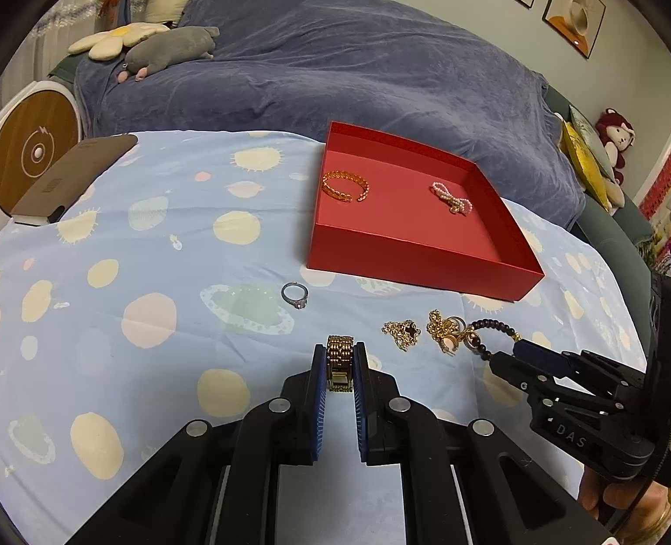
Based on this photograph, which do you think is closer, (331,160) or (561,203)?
(331,160)

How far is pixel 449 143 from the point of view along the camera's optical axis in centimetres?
75.6

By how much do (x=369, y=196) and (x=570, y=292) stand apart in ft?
1.171

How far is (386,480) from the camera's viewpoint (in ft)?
0.426

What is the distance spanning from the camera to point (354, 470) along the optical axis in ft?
0.432

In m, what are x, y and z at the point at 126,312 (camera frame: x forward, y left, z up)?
(0.160, 0.160, -0.028)

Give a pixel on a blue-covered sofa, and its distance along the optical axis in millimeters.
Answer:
[341,67], 864 millimeters

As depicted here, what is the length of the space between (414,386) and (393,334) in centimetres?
4.4

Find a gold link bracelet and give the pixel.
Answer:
[340, 363]

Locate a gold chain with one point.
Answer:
(402, 334)

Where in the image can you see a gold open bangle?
(345, 186)

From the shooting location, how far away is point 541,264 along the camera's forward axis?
1.042 feet

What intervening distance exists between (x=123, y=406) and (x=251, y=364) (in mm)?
98

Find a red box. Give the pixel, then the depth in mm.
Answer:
(428, 264), 218 mm

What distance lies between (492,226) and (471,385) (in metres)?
0.230

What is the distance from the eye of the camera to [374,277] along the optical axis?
9.18 inches

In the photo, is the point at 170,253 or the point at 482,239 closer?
the point at 170,253

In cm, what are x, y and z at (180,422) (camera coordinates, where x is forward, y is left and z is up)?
(12.6, 9.6, -9.0)

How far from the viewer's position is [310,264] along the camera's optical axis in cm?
22.3

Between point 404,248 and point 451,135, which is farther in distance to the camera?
point 451,135

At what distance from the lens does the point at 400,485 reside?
0.128 metres

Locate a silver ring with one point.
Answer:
(295, 294)

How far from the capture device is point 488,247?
0.310m
